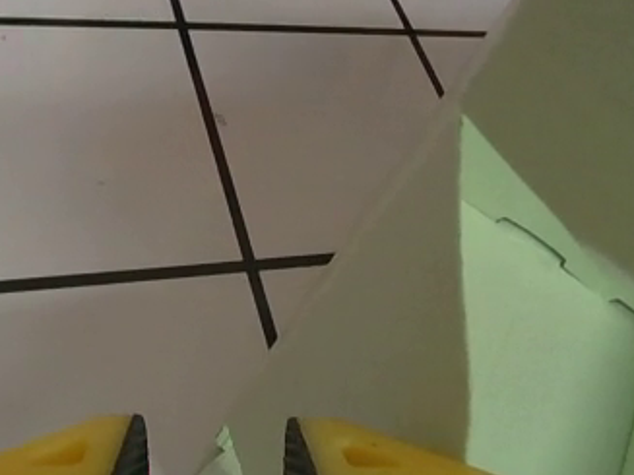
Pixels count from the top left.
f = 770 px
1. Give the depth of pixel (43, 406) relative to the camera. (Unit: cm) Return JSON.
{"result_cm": 18.7}
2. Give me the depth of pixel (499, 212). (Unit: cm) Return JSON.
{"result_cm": 25.9}
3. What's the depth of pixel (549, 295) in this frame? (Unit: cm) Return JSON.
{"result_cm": 25.8}
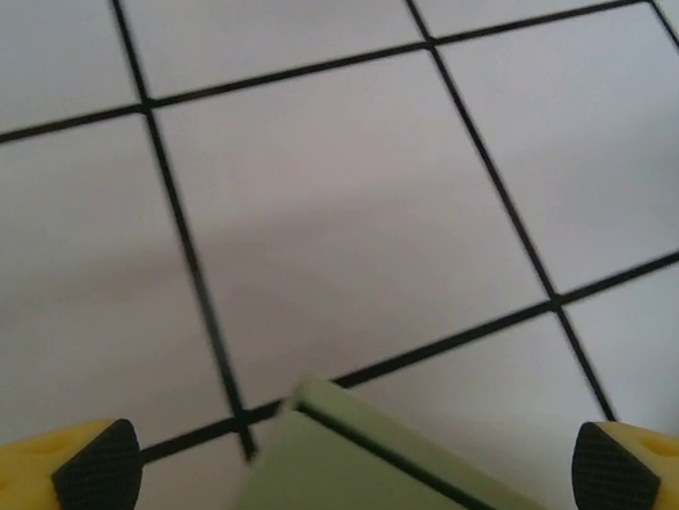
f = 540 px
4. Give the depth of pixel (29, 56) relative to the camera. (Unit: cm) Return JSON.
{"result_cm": 16.8}
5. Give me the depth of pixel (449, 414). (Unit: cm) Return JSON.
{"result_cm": 14.9}
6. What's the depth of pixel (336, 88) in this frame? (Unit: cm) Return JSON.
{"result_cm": 17.9}
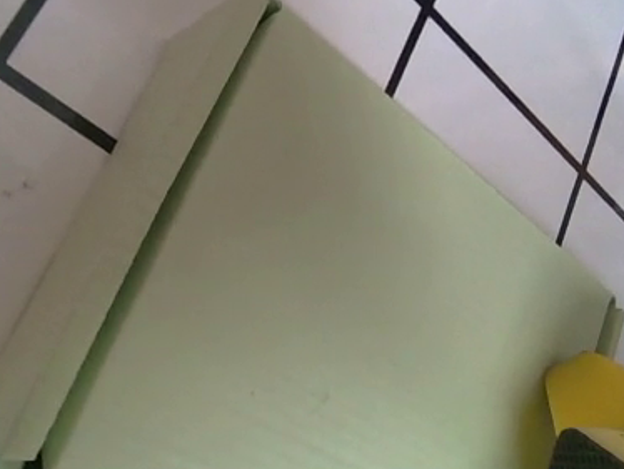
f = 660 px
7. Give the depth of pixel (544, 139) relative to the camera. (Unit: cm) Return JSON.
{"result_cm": 25.9}
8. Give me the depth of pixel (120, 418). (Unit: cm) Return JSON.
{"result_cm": 11.4}
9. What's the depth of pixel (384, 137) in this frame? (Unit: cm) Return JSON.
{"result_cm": 15.2}
